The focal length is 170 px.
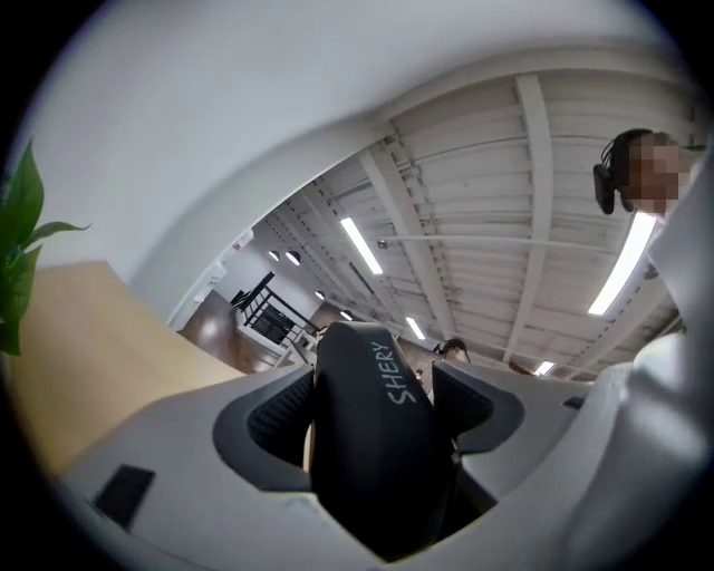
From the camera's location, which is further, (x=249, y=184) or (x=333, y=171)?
(x=333, y=171)

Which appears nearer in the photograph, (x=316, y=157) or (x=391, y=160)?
(x=316, y=157)

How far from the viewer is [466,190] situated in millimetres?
1457

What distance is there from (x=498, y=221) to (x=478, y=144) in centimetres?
82.5

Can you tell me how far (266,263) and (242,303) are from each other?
8.523ft

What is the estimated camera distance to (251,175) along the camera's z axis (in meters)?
0.771

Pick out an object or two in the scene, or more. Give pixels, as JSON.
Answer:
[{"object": "glasses case", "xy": [374, 436]}]

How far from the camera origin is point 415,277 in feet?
10.726

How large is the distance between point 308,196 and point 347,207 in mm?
826

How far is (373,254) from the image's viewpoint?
2.692 meters

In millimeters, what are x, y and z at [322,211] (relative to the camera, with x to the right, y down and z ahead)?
(-752, -1410, 3212)

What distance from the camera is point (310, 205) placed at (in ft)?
10.117

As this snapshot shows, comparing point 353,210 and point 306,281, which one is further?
point 306,281

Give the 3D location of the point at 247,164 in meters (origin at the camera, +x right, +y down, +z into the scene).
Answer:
(-0.607, -0.627, 0.696)

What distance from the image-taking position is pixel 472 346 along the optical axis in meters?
3.771

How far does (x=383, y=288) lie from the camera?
4.448 metres

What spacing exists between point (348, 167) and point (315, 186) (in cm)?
107.1

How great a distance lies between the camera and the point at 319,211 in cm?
317.8
